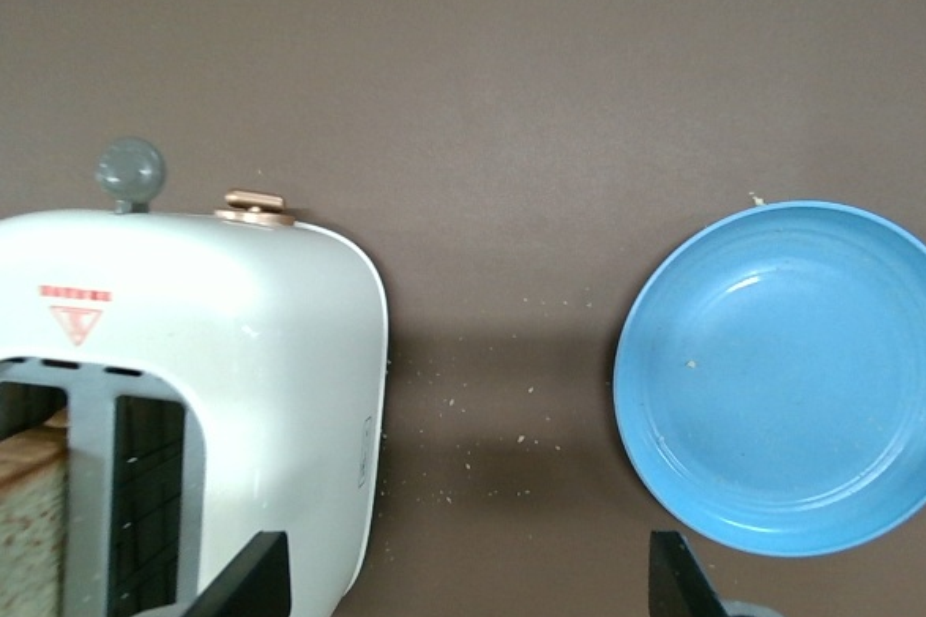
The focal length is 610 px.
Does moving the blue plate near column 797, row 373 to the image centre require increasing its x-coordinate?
No.
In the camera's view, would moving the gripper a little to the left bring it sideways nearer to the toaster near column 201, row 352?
Yes.
